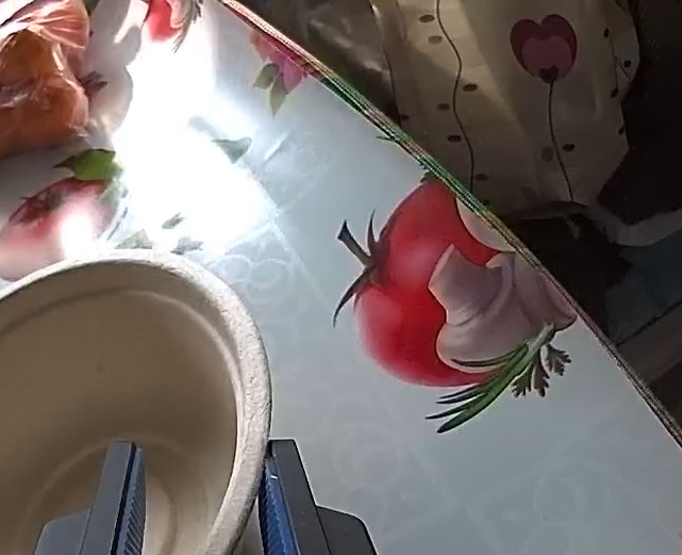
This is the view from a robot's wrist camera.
Where along the depth axis is point x=511, y=475, counting from the camera (centimeters)? Digits only.
16.0
Where along the depth axis is point x=121, y=197, counting from the camera (centimeters)? Digits only.
27.9
Where along the depth axis is point x=436, y=22, counting from the camera (centimeters)? Digits only.
38.9
